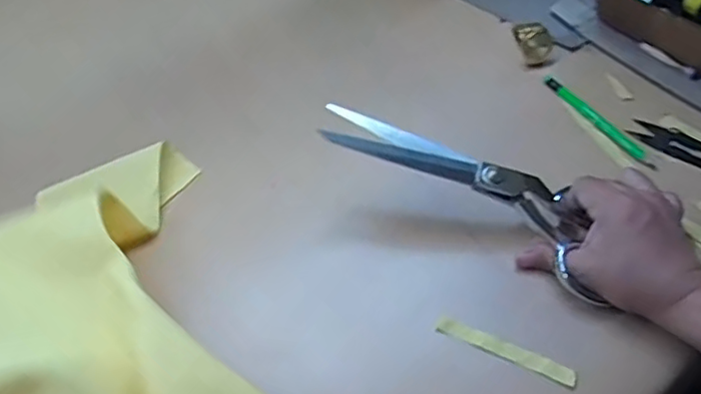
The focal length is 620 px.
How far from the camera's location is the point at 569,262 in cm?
41.3

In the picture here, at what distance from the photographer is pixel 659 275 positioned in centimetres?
37.9

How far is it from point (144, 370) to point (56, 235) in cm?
14.0

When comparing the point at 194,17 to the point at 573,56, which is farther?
the point at 194,17

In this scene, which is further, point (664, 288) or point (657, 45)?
point (657, 45)

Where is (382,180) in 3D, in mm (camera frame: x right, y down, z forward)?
(25, -13, 490)

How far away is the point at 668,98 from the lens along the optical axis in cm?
51.7

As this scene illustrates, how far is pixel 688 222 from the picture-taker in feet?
1.448

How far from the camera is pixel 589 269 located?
0.401 meters

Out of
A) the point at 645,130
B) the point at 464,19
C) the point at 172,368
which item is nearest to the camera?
the point at 172,368

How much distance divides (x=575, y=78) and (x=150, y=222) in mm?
372

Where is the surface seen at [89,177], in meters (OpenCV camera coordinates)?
(-0.200, -0.015, 0.487)

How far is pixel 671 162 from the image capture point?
0.483 metres

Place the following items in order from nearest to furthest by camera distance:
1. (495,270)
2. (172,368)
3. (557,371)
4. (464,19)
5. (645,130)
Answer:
1. (172,368)
2. (557,371)
3. (495,270)
4. (645,130)
5. (464,19)

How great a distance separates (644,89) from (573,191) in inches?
6.65

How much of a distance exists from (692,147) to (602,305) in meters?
0.172

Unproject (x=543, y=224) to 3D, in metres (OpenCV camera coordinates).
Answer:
(0.133, 0.019, 0.427)

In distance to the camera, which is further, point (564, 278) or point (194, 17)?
point (194, 17)

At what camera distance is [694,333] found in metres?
0.371

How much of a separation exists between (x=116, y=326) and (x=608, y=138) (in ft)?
1.273

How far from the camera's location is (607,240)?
392 millimetres

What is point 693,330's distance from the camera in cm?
37.0

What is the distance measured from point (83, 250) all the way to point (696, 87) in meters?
0.496
